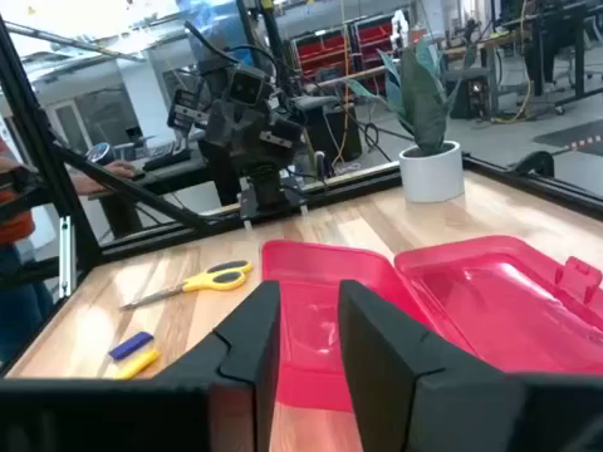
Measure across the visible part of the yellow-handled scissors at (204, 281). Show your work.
Actual size ~ 15.9 cm
Endpoints: (140, 298), (250, 270)
Size in pixels = sqrt((250 - 140)**2 + (298 - 270)**2) = 114 px
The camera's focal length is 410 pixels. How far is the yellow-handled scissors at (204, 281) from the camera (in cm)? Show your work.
Depth = focal length * actual size / size in pixels = 410 * 15.9 / 114 = 57.2 cm
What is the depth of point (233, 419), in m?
0.048
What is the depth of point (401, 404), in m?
0.068
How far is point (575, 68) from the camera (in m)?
4.337
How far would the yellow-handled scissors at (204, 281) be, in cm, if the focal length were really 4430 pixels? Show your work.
Depth = focal length * actual size / size in pixels = 4430 * 15.9 / 114 = 617.9 cm
